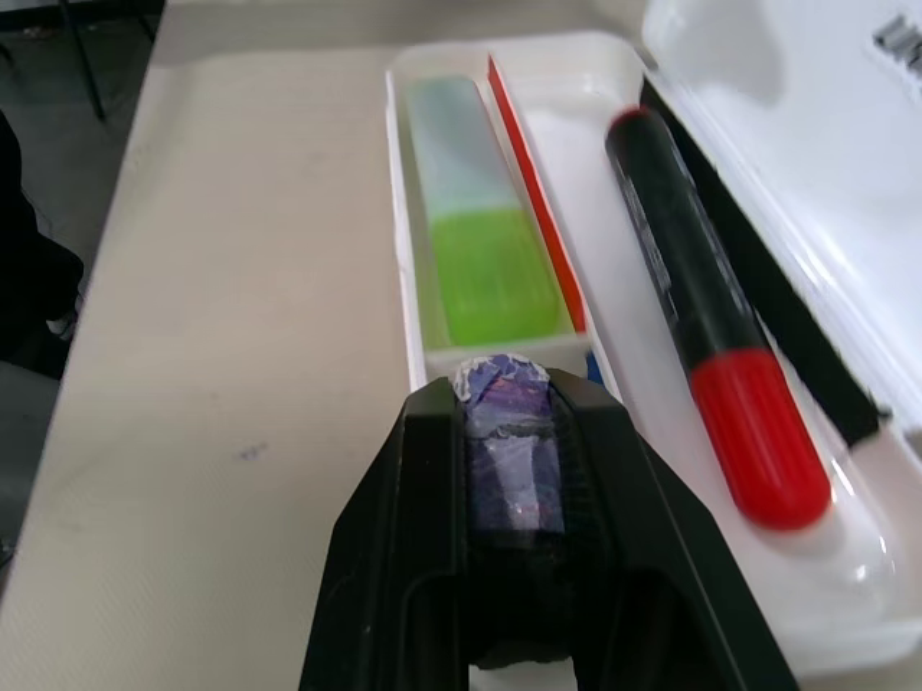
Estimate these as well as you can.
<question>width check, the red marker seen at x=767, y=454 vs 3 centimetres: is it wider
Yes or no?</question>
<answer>no</answer>
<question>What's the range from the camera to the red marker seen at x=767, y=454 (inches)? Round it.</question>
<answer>4</answer>
